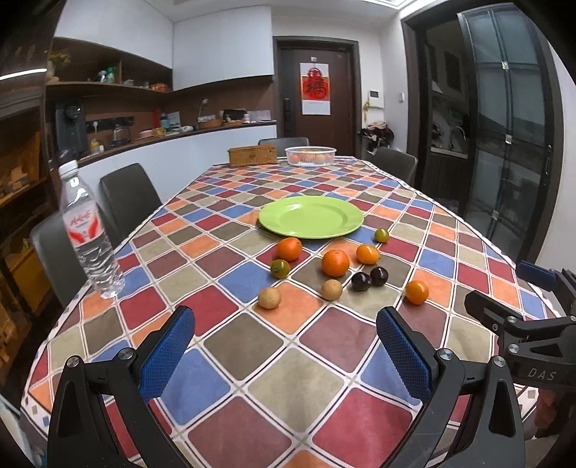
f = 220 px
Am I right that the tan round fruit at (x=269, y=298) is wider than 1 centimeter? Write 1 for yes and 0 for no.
1
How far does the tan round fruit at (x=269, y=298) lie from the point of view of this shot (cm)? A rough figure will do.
about 25 centimeters
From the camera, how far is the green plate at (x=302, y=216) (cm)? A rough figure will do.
about 48 centimeters
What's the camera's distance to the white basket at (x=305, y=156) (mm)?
about 980 millimeters
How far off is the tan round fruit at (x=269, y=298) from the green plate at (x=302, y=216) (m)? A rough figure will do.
about 0.27 meters
